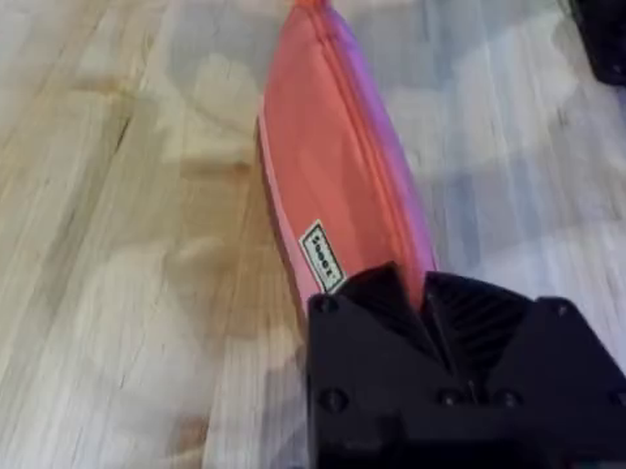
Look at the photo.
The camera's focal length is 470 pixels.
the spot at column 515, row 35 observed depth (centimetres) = 45.4
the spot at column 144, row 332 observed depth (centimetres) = 26.0
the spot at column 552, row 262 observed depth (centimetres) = 32.7
